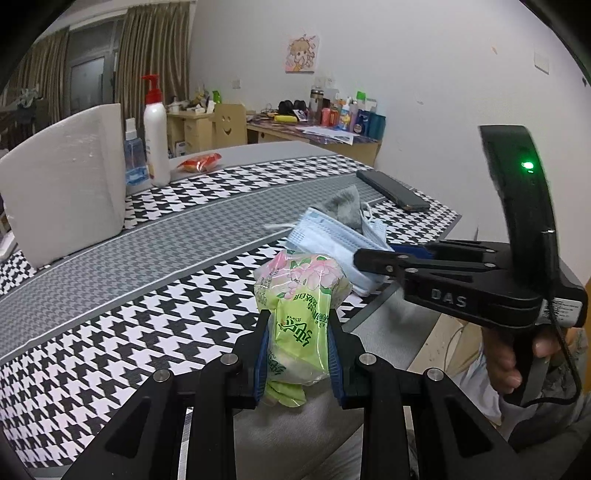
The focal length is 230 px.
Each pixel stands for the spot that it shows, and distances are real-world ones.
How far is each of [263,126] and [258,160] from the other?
1.868 ft

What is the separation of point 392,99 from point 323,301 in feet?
4.14

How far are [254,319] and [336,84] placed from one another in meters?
1.46

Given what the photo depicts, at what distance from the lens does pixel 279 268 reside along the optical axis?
0.420 feet

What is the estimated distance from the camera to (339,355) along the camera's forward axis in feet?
0.27

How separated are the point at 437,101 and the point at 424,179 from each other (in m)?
0.43

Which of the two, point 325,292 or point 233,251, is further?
point 233,251

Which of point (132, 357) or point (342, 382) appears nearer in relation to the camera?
point (342, 382)

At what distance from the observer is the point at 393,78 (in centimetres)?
83.8

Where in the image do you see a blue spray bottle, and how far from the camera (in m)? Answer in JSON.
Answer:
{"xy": [133, 155], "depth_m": 0.304}

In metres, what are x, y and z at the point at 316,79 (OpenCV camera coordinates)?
(0.127, -1.166, 1.161)

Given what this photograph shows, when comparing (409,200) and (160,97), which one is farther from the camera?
(409,200)

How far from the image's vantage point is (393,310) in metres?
0.18

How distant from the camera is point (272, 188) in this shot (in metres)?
0.35

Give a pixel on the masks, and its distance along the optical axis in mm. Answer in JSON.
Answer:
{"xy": [332, 236], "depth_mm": 195}

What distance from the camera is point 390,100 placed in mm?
922

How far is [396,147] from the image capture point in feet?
3.38

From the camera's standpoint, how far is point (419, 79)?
0.75 meters

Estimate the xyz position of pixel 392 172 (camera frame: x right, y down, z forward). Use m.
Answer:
(0.522, -0.460, 1.108)
